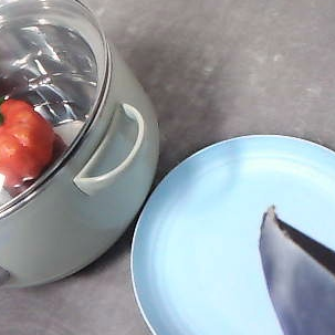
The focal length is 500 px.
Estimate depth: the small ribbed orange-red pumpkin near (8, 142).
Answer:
41.8 centimeters
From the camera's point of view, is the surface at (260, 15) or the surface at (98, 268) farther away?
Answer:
the surface at (260, 15)
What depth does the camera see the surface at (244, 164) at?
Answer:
44.4 centimeters
